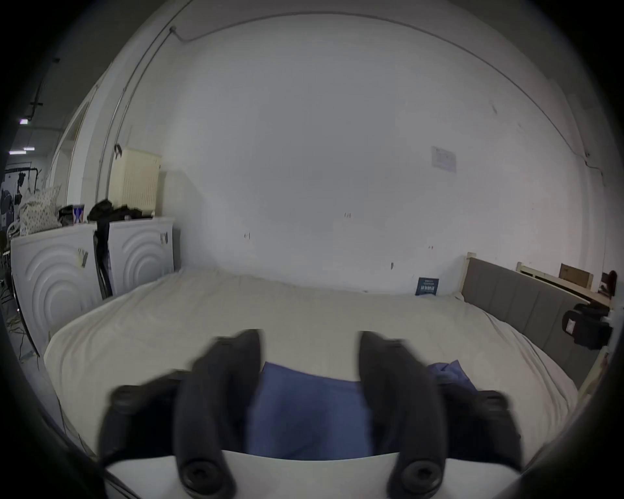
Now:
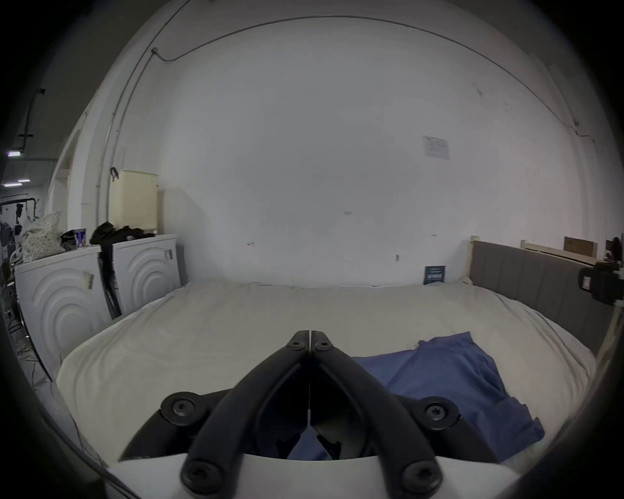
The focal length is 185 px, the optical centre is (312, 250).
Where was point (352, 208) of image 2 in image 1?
[353, 211]
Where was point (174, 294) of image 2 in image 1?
[165, 279]
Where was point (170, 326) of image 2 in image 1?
[158, 311]
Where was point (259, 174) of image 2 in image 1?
[263, 167]
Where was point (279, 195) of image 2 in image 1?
[281, 190]
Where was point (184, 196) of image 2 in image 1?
[186, 180]
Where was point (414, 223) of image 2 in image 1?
[413, 233]
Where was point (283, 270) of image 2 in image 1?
[277, 265]
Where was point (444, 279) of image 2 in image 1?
[437, 292]
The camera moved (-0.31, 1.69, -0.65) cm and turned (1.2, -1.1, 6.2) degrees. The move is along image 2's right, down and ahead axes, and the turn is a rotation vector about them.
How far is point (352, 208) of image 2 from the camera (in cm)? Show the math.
Same point in image 1: (353, 211)
Lens distortion: small
Corrected for the turn = (353, 211) rotated by (-1.2, 1.1, -6.2) degrees = (352, 210)
Parallax in y = 210 - 208 = 2 px, too small to triangulate
Estimated depth ≈ 111.7 cm
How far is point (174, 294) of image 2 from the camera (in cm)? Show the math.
Same point in image 1: (165, 279)
Lens distortion: too large to triangulate
Estimated depth ≈ 84.1 cm
